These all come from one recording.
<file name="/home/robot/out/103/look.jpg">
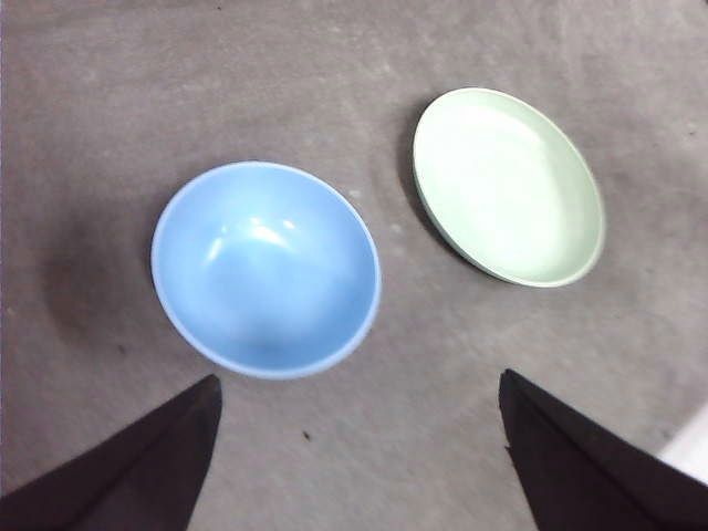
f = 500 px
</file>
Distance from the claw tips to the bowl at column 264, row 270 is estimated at 23.3 cm.
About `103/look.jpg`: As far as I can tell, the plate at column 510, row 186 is 47.7 cm from the camera.
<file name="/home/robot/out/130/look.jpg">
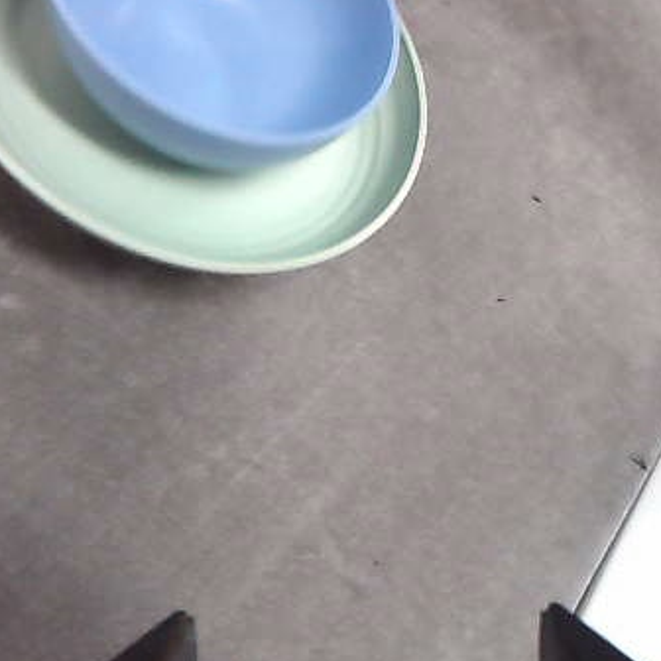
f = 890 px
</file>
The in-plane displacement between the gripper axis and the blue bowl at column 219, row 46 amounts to 7.3 cm to the left and 8.8 cm up.
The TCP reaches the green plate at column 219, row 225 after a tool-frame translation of 6.9 cm to the left, 1.2 cm up and 30.3 cm forward.
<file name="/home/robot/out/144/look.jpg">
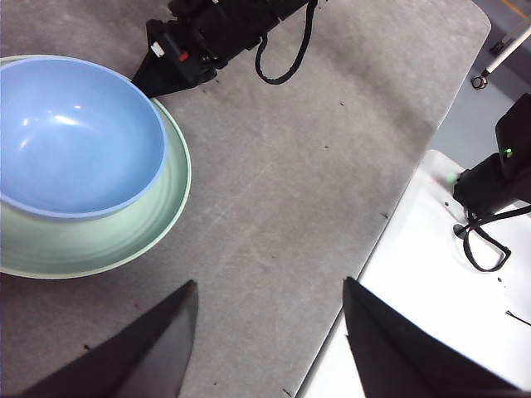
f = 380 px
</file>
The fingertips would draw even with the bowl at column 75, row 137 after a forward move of 20.0 cm.
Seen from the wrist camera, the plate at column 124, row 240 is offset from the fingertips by 11.4 cm to the left.
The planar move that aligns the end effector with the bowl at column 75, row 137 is 16.0 cm to the left and 1.1 cm up.
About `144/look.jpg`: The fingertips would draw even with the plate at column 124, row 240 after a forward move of 15.6 cm.
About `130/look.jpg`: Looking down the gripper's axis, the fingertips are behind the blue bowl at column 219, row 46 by 35.4 cm.
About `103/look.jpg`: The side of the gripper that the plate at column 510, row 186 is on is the right.
